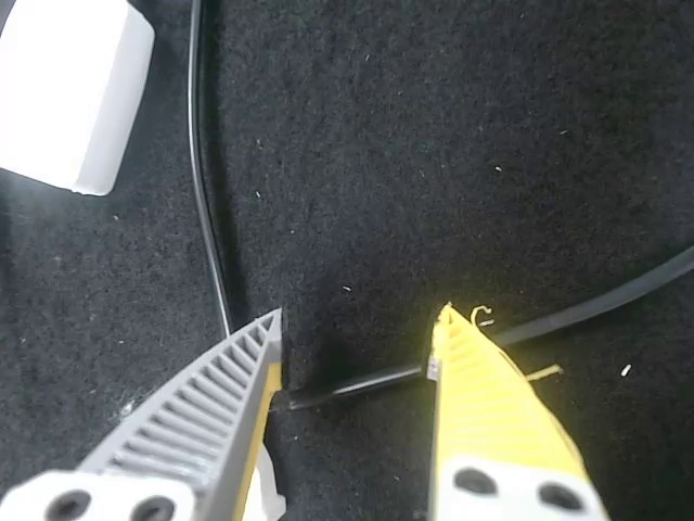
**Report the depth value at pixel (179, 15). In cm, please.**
It's about 14.0 cm away.

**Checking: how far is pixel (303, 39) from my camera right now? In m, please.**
I'd estimate 0.139 m.

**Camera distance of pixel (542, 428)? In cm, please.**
8.4 cm, roughly.

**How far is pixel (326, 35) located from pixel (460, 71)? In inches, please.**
That's roughly 1.5 in.

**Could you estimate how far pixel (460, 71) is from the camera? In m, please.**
It's about 0.136 m away.

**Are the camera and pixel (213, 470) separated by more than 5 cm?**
yep

